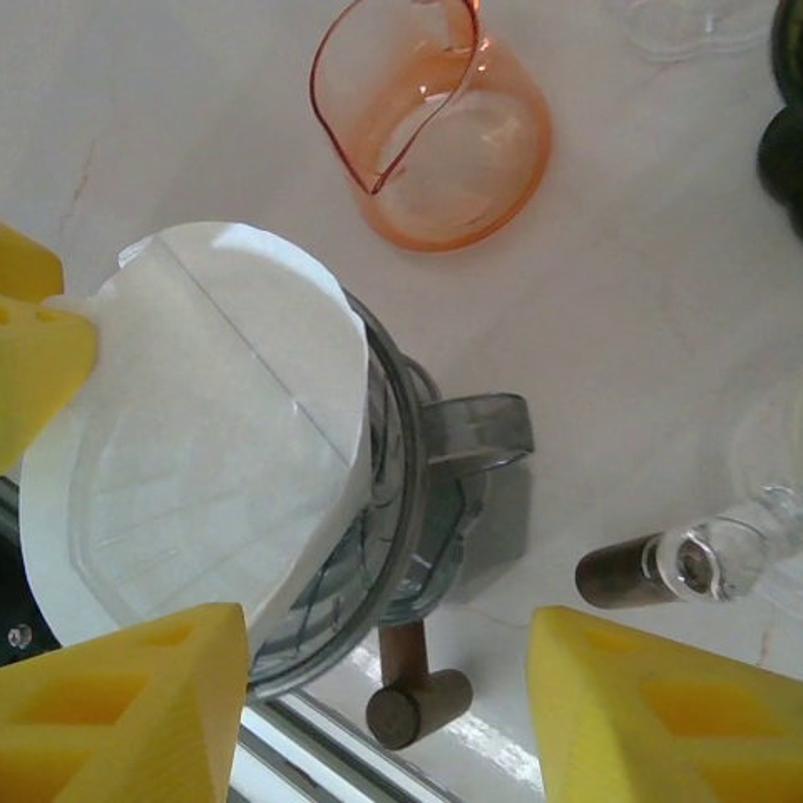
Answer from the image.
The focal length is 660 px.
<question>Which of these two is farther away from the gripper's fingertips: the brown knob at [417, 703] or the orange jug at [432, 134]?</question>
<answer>orange jug</answer>
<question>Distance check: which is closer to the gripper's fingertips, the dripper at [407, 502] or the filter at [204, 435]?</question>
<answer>dripper</answer>
